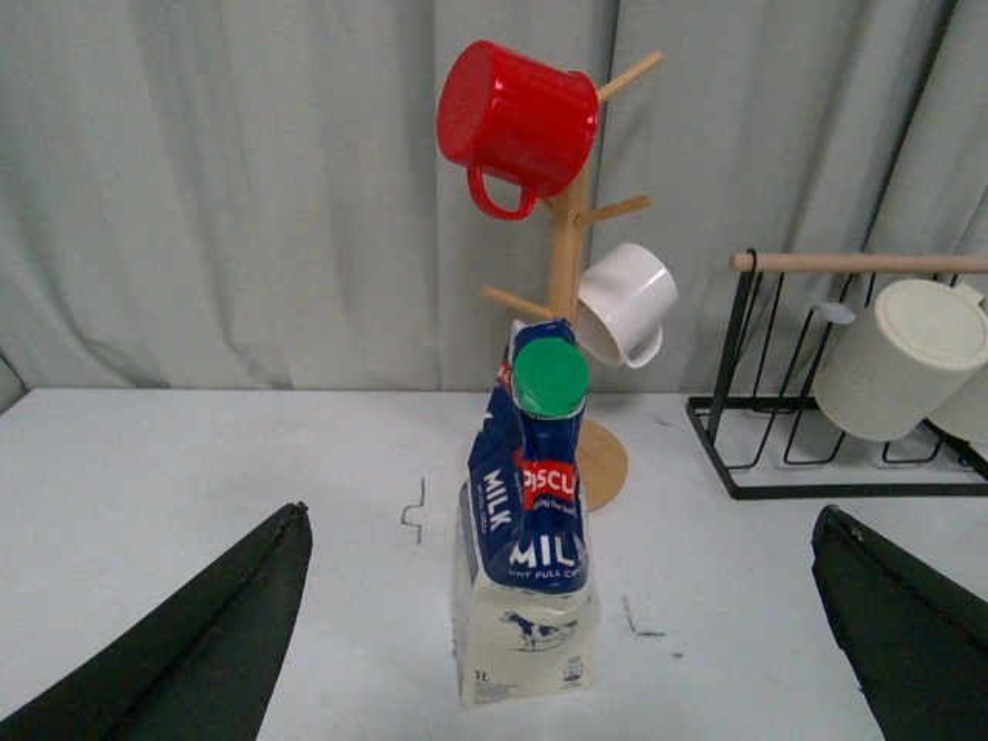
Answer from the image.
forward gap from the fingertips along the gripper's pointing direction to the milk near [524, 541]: 11.2cm
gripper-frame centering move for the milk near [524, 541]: right by 0.4cm, down by 11.8cm
